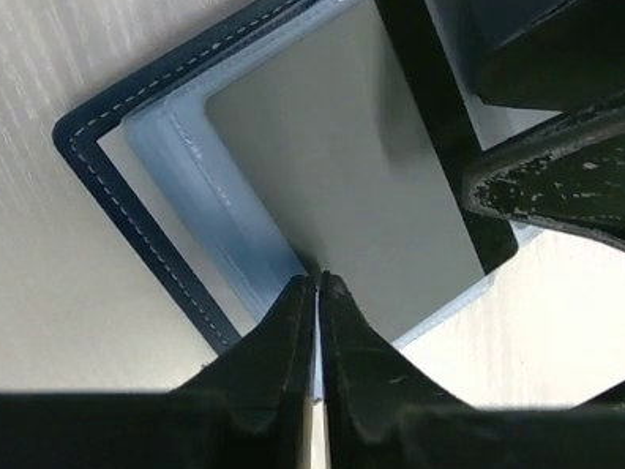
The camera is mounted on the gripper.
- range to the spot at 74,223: 14 cm.
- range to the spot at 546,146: 11 cm.
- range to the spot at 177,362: 16 cm.
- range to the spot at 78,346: 15 cm.
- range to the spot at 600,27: 13 cm.
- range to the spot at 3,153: 13 cm.
